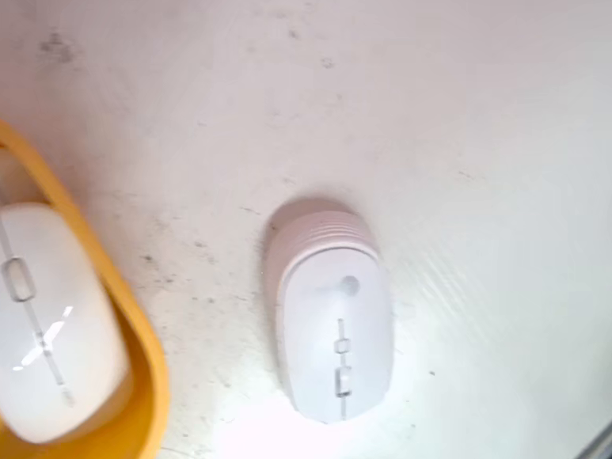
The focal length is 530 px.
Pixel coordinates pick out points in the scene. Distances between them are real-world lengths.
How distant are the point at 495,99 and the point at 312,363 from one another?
0.513ft

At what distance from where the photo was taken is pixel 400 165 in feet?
0.91

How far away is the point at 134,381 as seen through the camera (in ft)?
0.76

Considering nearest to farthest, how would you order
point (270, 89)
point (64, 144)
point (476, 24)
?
point (64, 144), point (270, 89), point (476, 24)

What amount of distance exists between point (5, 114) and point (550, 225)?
0.28 metres

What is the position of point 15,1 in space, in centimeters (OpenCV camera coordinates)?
(-13.3, -9.7, 23.0)

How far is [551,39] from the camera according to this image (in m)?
0.29

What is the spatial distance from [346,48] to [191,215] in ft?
0.35

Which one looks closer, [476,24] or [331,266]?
[331,266]

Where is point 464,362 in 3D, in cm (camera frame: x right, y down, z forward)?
(8.2, 6.7, 29.4)

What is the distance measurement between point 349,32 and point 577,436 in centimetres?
24.1

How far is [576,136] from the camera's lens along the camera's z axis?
300 millimetres

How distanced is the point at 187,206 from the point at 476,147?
0.15 meters

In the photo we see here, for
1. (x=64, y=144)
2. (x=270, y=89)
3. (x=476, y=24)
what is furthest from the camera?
(x=476, y=24)

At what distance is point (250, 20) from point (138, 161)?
0.08 m

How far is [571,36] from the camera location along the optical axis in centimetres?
29.4

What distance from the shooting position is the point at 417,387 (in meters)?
0.29

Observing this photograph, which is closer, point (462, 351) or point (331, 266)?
point (331, 266)

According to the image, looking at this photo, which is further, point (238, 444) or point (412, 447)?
point (412, 447)

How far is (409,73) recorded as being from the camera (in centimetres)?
27.6

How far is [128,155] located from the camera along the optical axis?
0.25m

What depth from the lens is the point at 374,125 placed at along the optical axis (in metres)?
0.27

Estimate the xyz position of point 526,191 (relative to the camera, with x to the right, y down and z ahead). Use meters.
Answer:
(0.112, -0.018, 0.295)
